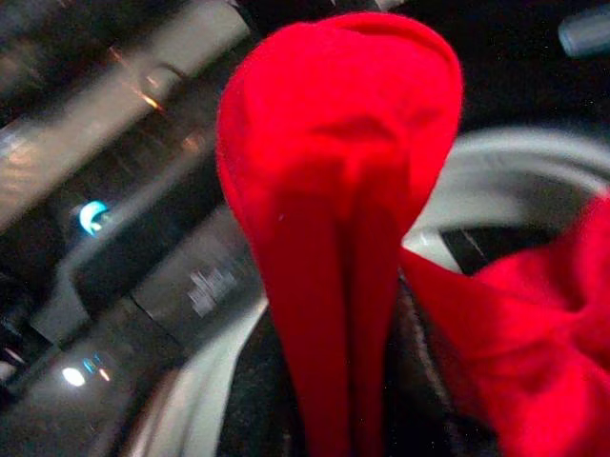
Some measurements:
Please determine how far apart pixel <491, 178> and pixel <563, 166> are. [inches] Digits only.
2
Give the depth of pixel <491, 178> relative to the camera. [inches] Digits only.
13
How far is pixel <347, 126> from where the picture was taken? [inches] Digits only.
3
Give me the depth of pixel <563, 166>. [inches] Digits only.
11
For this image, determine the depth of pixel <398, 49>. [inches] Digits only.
3
